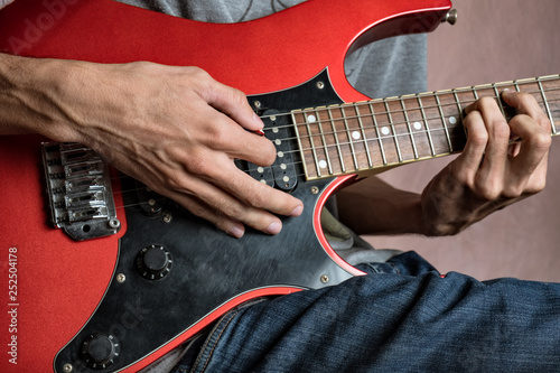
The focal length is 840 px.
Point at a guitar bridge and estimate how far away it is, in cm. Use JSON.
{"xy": [78, 190], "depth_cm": 65.8}
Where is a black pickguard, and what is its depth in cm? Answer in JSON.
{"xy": [205, 257], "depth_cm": 66.4}
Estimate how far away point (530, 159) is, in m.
0.696
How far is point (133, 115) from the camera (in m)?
0.630
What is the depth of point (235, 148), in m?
0.634
